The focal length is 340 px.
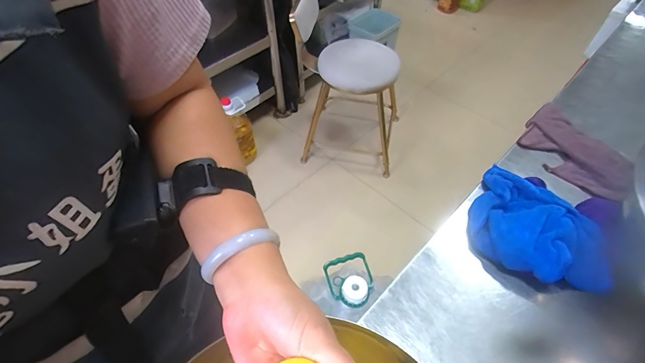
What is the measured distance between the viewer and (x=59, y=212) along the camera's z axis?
212 mm

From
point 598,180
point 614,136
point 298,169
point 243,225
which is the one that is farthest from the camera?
point 298,169

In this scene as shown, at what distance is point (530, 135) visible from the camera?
0.644 metres

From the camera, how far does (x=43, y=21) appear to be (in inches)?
5.96

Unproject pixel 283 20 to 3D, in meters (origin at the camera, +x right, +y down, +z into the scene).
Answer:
(-0.187, -0.780, 1.669)

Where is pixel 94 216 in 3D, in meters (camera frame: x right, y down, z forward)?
(-0.157, 0.024, 0.237)

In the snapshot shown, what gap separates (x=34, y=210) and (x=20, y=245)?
0.024 m

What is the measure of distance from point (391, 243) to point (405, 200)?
0.657ft

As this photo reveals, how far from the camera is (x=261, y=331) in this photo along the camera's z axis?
24.1 cm

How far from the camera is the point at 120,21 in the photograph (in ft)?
0.734

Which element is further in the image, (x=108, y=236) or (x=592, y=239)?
(x=592, y=239)

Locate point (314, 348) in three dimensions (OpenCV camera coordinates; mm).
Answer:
(-5, 105, 216)

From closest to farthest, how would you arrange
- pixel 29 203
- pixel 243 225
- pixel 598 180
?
pixel 29 203 < pixel 243 225 < pixel 598 180

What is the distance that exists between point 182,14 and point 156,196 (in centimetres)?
14.7

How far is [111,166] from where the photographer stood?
24.3cm

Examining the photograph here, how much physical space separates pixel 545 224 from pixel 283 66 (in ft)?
5.196

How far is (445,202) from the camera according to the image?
4.882 ft

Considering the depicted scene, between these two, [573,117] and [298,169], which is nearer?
[573,117]

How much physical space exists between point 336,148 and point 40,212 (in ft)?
5.293

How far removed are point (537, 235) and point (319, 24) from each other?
6.581 ft

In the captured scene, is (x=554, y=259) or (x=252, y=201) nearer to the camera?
(x=252, y=201)

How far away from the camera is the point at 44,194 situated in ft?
0.666

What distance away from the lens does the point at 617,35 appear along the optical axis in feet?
2.905
